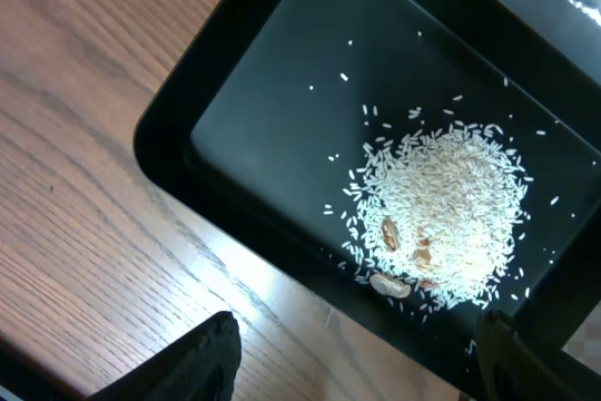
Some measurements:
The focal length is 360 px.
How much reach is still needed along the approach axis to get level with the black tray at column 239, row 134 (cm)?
Approximately 15.2 centimeters.

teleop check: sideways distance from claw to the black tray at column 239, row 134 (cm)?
7.3 centimeters to the left, roughly.

